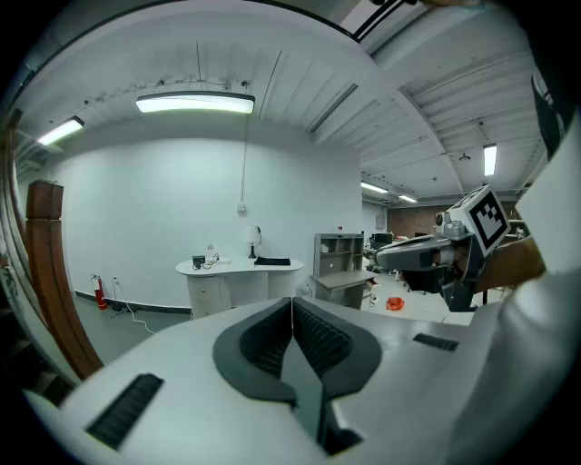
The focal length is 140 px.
The camera depth at point (x=376, y=180) is 3.38 m.
Of point (x=379, y=197) and point (x=286, y=181), the more remote from the camera is point (x=379, y=197).
Out of point (x=286, y=189) and point (x=410, y=176), closest to the camera is point (x=286, y=189).
Looking through the camera, point (x=282, y=133) is about 1.64 m away.
